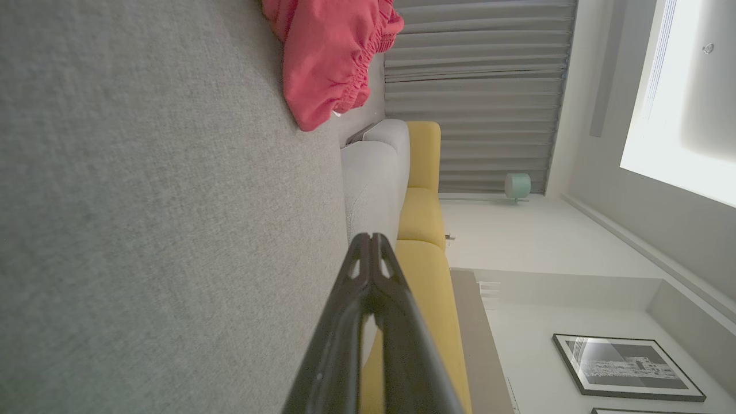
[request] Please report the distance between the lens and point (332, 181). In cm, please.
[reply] 33.3 cm
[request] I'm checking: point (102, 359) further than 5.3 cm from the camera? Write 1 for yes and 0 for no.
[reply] 1
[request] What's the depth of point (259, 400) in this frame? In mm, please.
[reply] 188 mm
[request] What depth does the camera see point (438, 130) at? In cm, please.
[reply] 286.3 cm
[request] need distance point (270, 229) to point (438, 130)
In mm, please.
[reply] 2928 mm
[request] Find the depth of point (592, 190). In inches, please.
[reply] 120.3 in
